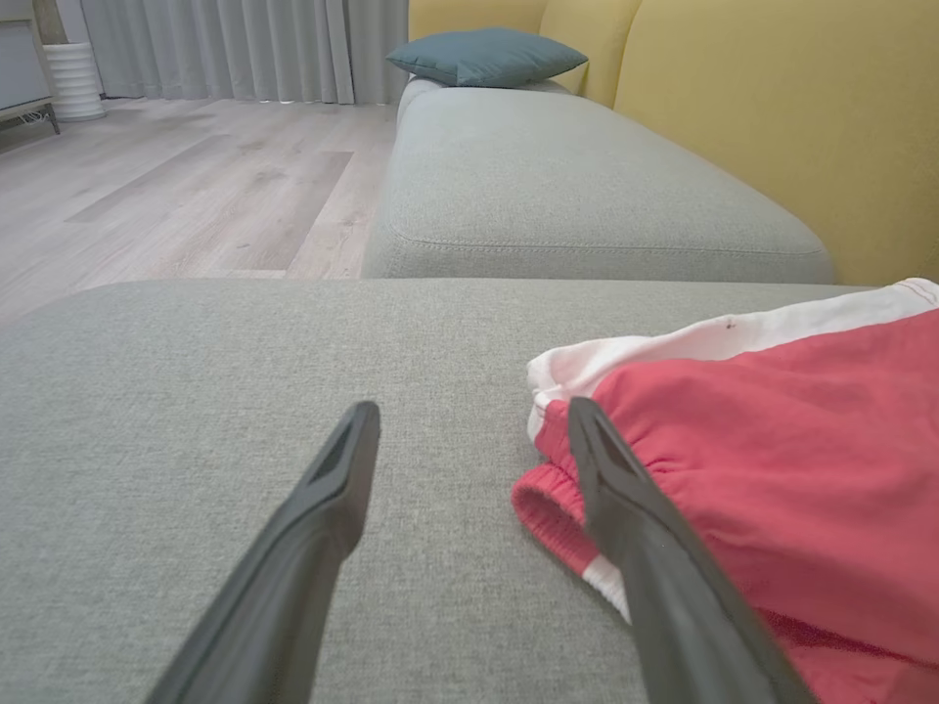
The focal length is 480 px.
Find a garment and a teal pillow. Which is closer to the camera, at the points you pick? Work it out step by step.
Garment: pixel (824, 489), depth ~ 12.6 cm
Teal pillow: pixel (485, 54), depth ~ 138.9 cm
Depths: 12.6 < 138.9
Answer: garment
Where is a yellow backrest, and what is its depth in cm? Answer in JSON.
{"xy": [871, 128], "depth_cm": 54.5}
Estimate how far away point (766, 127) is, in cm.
72.7
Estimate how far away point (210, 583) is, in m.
0.151
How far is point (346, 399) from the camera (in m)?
0.223
